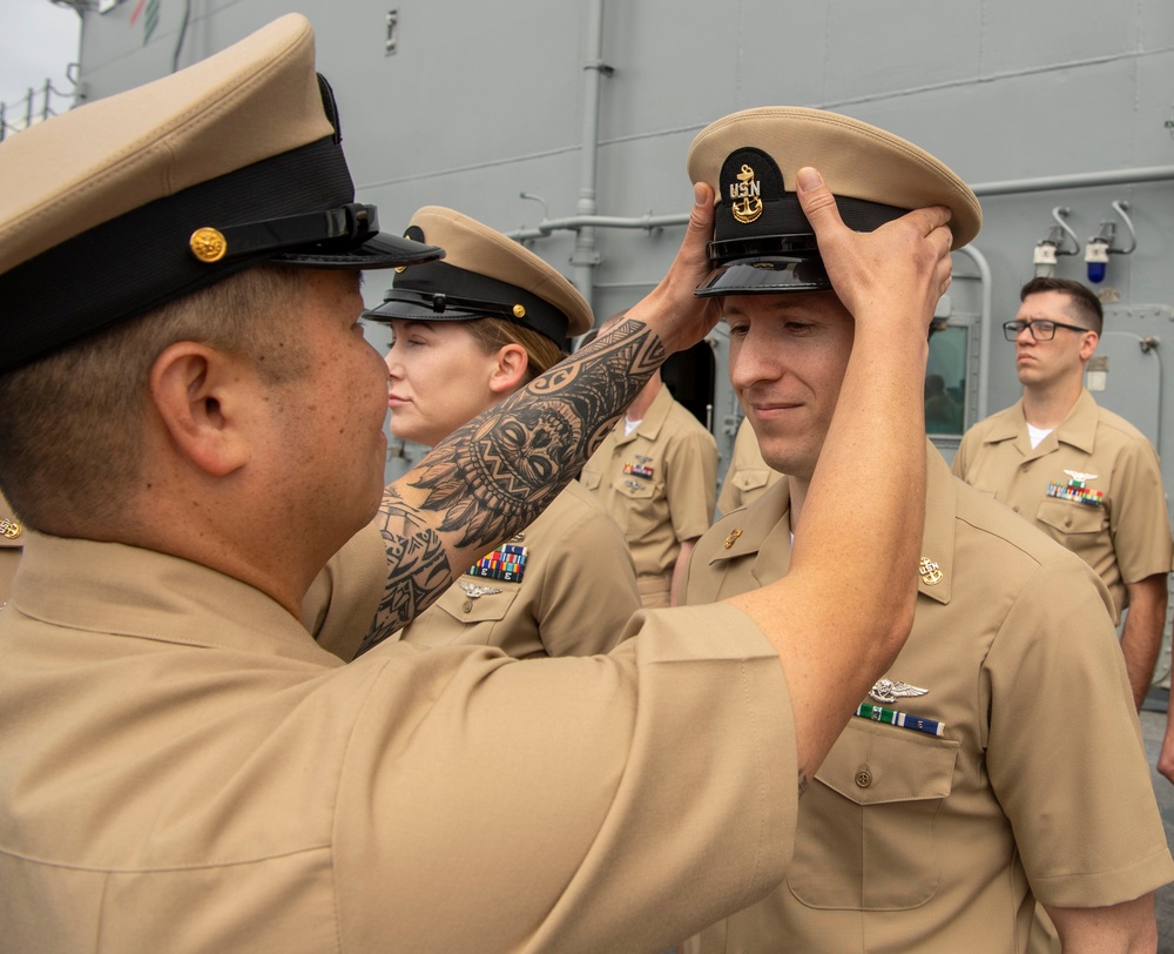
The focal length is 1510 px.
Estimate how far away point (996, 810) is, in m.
1.39
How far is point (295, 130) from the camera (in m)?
1.16
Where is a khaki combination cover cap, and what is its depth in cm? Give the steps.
Pixel: (773, 200)
Edges: (693, 181), (960, 179)
Size in the image = sqrt((960 - 693)^2 + (181 - 179)^2) = 267 px
Real size: about 25.3 cm
Depth = focal length * real size / size in the image = 1510 * 25.3 / 267 = 143.1 cm
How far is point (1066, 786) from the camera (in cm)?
134.2
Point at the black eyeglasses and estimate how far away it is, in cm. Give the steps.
Pixel: (1038, 329)
Edges: (1003, 329), (1090, 328)
Size in the image = sqrt((1090 - 1003)^2 + (329 - 328)^2) = 87 px
Real size: about 15.8 cm
Depth = focal length * real size / size in the image = 1510 * 15.8 / 87 = 274.2 cm
